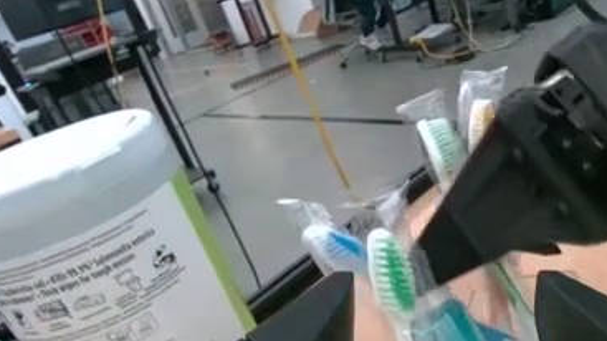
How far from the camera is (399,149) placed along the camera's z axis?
2930 mm

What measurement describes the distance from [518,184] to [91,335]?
0.204 m

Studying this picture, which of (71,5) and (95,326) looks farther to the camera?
(71,5)

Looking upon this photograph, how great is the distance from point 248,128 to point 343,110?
84.3 cm

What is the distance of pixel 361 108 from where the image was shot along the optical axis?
12.626 feet

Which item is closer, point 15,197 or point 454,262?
point 454,262

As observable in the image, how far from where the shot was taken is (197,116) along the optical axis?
5.228 m

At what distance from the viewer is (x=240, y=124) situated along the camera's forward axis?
453.8 cm

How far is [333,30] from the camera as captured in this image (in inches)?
224.42

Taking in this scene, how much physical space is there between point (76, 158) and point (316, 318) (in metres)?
0.194

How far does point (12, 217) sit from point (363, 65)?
4903 mm

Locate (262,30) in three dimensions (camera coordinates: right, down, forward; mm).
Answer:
(-437, -1578, 6306)

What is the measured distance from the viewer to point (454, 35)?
445.6 centimetres

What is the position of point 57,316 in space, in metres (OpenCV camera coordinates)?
(-0.109, 0.066, 0.257)

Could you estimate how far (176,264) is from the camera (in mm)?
271

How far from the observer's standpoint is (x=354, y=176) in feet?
9.317

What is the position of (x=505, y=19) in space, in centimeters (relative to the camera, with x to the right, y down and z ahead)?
(176.1, -132.8, 451.6)

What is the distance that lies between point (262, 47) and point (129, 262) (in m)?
6.345

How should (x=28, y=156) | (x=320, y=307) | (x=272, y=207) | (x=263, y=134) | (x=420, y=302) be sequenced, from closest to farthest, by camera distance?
(x=320, y=307) → (x=420, y=302) → (x=28, y=156) → (x=272, y=207) → (x=263, y=134)

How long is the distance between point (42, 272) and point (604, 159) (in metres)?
0.229

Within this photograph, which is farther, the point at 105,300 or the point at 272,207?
the point at 272,207

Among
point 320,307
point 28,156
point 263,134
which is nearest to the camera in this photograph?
point 320,307

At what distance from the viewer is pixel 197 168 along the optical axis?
137.41 inches
